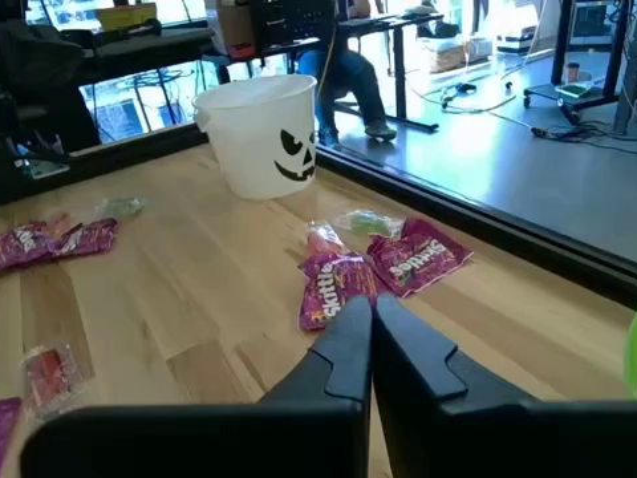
Q: Is the camera closer to the point at (299, 341) than to the point at (64, 114)? Answer yes or no.
A: yes
Q: Estimate the extra distance from the camera to the point at (365, 89) compared with the point at (405, 402).
A: 3128mm
Q: Check: the point at (110, 31) nearer than 800mm to camera? Answer yes or no.
A: no
Q: From where this photo was taken, how far away is the point at (388, 252)?
A: 366mm
Q: What's the z-distance of the point at (422, 98) from the camera?
A: 4001mm
